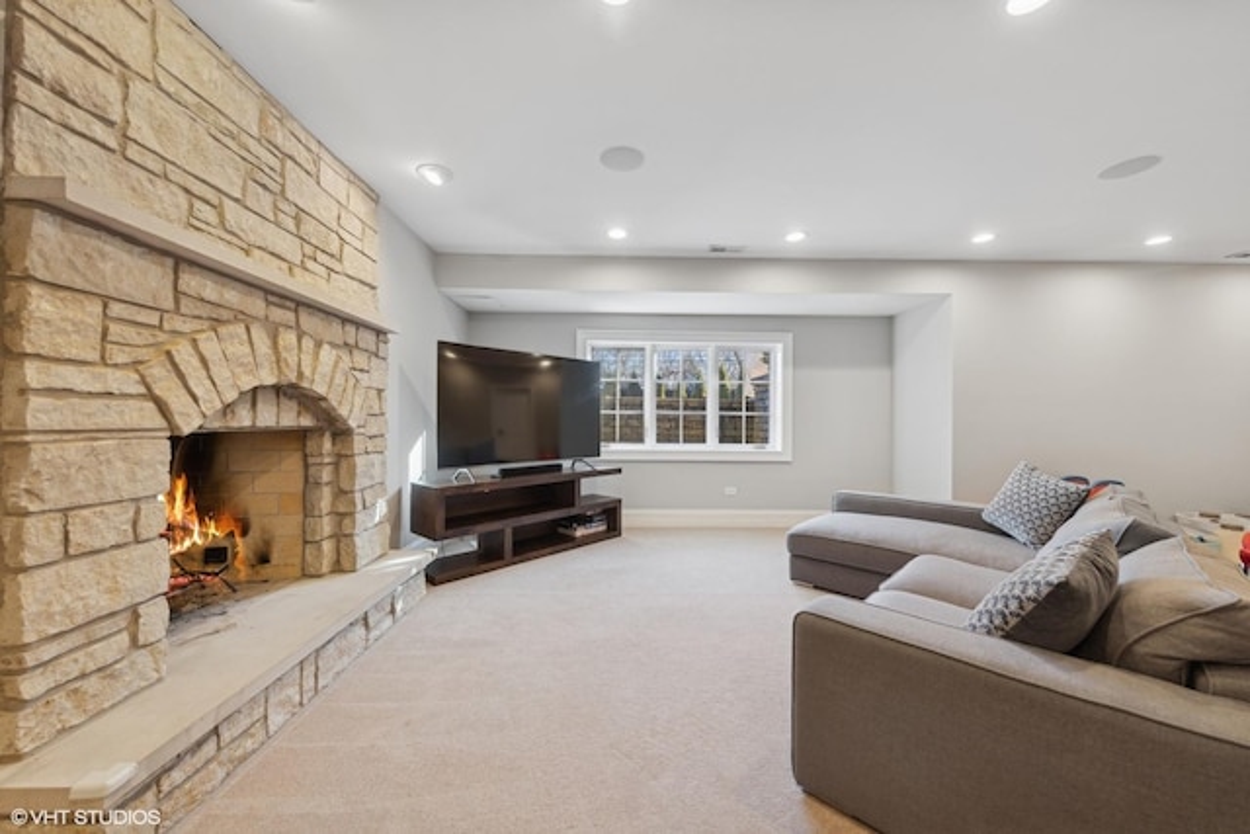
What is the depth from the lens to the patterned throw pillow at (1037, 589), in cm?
109.6
